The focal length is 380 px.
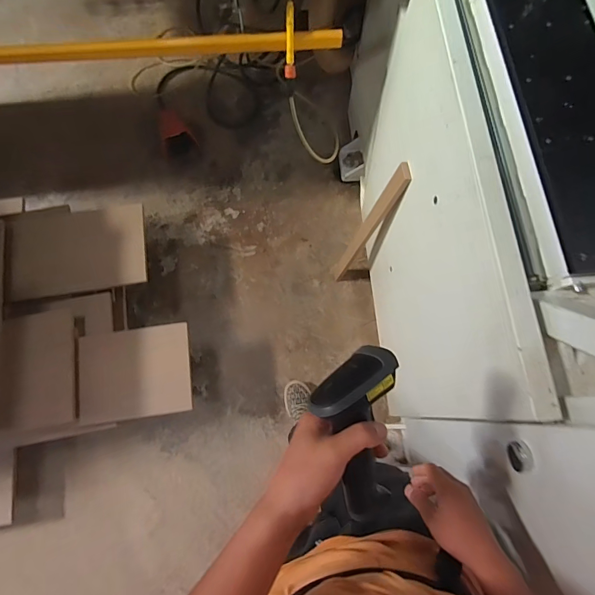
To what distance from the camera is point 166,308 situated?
1565 mm

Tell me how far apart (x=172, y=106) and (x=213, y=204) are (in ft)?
1.877

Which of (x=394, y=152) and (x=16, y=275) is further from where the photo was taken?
(x=16, y=275)

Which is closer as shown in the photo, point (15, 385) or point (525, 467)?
point (525, 467)

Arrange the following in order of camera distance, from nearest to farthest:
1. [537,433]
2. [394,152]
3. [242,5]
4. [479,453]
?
[537,433]
[479,453]
[394,152]
[242,5]

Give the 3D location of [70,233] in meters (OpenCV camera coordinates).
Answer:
(-0.811, -0.228, 1.341)

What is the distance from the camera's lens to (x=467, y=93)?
2.203 feet

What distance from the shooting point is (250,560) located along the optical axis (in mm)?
333

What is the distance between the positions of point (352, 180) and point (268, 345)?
2.541 feet

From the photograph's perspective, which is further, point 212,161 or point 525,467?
point 212,161

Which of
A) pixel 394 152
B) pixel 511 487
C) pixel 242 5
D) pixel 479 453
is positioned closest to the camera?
pixel 511 487

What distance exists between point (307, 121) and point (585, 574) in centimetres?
182.1

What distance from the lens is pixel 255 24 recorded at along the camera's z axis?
70.03 inches

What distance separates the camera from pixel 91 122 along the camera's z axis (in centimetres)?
175.0

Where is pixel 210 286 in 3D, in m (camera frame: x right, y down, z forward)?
(-0.367, -0.045, 1.579)

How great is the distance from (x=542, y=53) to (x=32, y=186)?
1.937 m

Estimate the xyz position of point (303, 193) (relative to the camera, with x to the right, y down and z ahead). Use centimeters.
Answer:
(2.7, -46.5, 168.5)

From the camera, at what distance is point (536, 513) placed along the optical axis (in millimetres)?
507

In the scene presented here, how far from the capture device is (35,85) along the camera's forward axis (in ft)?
5.991

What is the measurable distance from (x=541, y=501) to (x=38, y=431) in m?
1.257

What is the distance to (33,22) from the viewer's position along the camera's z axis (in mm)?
1924

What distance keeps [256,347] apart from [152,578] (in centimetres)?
89.0

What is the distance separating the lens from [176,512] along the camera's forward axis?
4.525 ft
